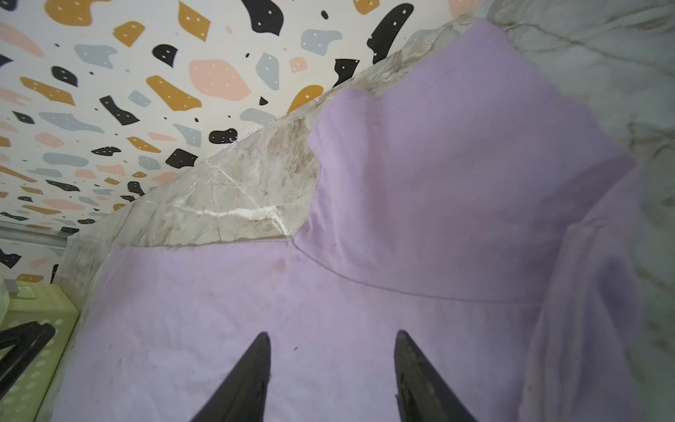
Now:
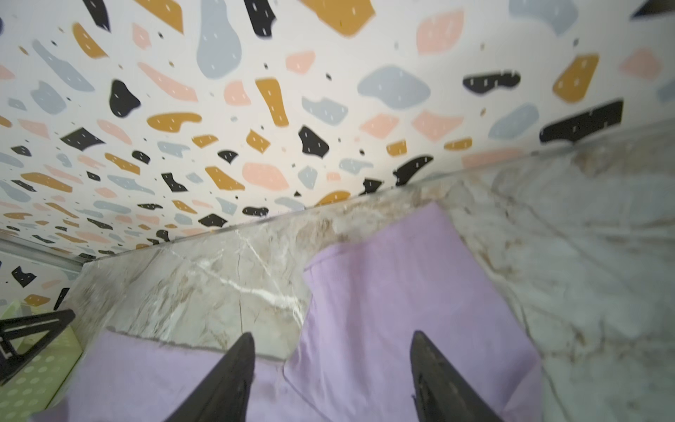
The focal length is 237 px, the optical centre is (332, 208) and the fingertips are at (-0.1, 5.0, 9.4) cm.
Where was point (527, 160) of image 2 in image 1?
out of view
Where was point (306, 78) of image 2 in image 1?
out of view
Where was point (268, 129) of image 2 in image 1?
out of view
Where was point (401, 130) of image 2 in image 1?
out of view
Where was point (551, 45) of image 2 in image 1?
out of view
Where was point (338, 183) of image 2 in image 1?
[305, 74]
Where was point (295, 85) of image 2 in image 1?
out of view
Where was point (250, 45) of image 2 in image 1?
out of view
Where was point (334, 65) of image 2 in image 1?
out of view
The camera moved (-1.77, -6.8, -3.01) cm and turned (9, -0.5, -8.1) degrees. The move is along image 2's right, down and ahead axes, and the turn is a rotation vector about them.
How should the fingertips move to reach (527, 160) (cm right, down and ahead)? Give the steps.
Match in image 1: out of view, so can't triangulate
Depth by eye ~ 22.5 cm
Right of the camera ~ 18.5 cm
Down from the camera ~ -4.3 cm
From the fingertips = (right, down, depth) - fingertips = (18.5, -4.3, 22.5) - (-0.1, 5.0, 9.4) = (18.6, -9.3, 13.1) cm
Would closing now pinch that exact spot? no
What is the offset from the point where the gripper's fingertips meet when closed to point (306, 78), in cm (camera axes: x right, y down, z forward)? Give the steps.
Match in image 1: out of view, so can't triangulate
Depth by eye ~ 20.6 cm
Right of the camera ~ -2.2 cm
Down from the camera ~ -10.6 cm
From the fingertips = (right, down, depth) - fingertips = (-2.2, -10.6, 20.6) - (-0.1, 5.0, 9.4) = (-2.1, -15.6, 11.2) cm
Would closing now pinch that exact spot? no
